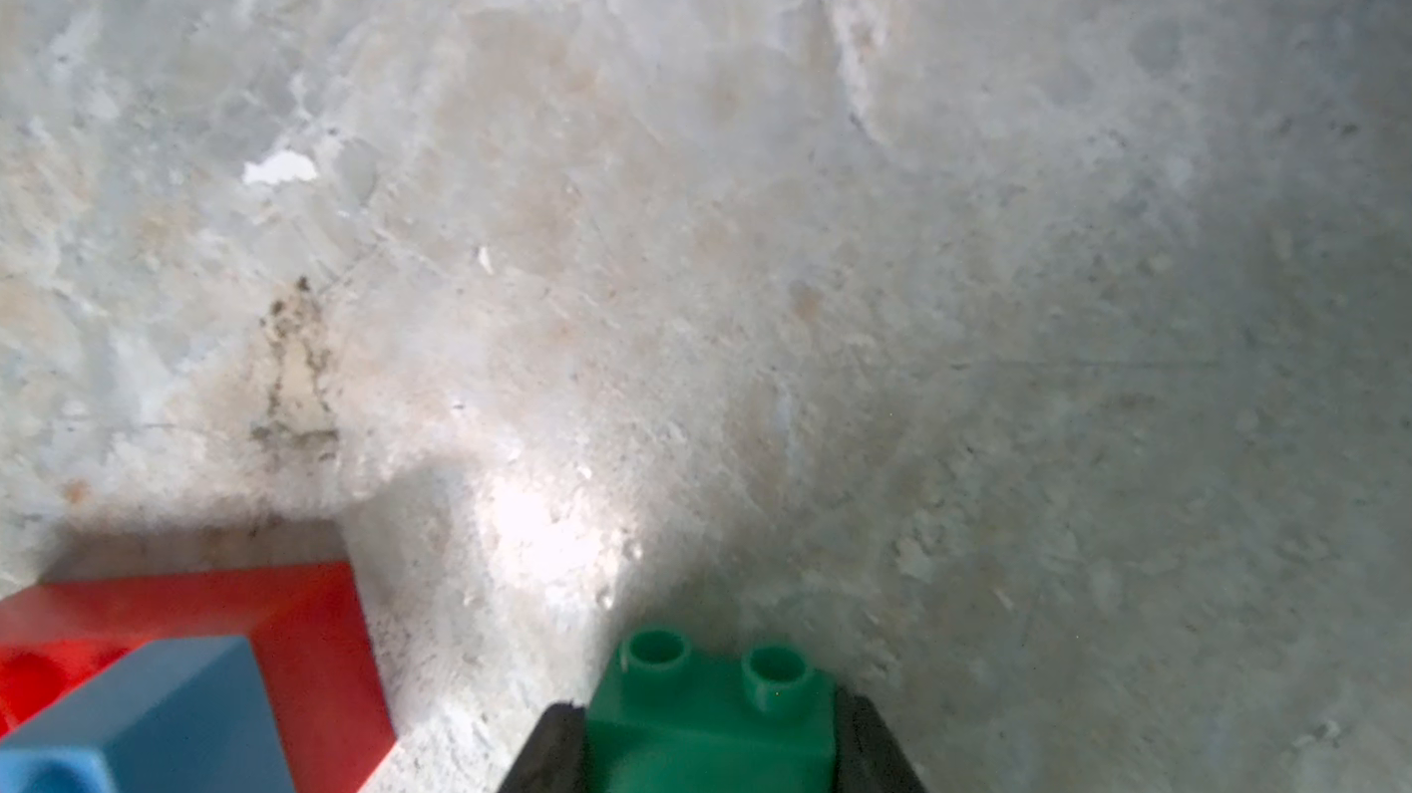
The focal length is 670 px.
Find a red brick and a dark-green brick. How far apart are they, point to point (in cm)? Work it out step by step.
Red brick: at (325, 675), depth ≈ 9.5 cm
Dark-green brick: at (710, 790), depth ≈ 8.2 cm
Offset across the image ≈ 5.4 cm
Depth offset = 9.5 - 8.2 = 1.3 cm
Distance = √(offset across the image² + depth offset²) = √(5.4² + 1.3²) = 5.6 cm
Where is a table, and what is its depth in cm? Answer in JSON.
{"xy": [757, 176], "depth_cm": 8.1}
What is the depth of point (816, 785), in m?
0.08
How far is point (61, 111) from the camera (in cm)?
9.1
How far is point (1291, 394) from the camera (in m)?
0.08
